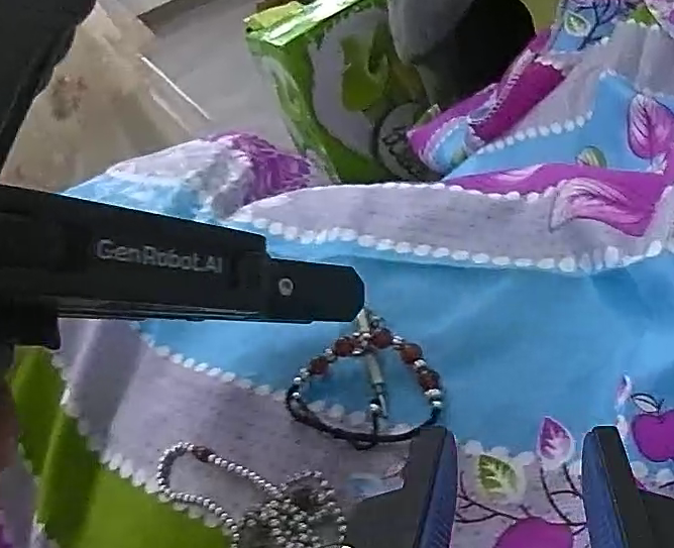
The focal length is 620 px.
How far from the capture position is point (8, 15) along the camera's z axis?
0.116 meters

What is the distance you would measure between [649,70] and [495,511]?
29.3cm

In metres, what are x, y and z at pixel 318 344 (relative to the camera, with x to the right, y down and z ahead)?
(-0.008, 0.027, 0.239)

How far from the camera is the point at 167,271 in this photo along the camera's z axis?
126 millimetres

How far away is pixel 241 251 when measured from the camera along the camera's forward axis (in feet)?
0.459

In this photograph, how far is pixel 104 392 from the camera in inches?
10.35

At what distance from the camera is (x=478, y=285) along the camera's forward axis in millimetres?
225

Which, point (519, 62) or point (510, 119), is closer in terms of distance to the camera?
point (510, 119)

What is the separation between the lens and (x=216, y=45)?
1.821 m

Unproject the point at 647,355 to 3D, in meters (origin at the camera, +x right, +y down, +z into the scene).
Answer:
(0.093, 0.025, 0.170)

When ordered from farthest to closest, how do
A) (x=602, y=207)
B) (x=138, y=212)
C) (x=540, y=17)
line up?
(x=540, y=17)
(x=602, y=207)
(x=138, y=212)

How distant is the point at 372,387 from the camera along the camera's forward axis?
0.216 metres

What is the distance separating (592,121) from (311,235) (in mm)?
198

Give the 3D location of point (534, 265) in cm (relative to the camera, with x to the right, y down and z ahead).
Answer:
(7.2, -0.3, 21.9)

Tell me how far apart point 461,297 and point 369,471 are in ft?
0.238

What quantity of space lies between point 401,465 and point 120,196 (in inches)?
10.85

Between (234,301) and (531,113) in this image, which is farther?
(531,113)

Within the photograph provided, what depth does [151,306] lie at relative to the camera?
0.424 feet

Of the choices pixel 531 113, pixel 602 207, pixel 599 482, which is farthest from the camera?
pixel 531 113

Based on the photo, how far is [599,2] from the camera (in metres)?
0.433

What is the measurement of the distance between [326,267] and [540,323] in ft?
0.246

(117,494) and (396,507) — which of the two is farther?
(117,494)

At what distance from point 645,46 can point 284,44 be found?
1.331 ft
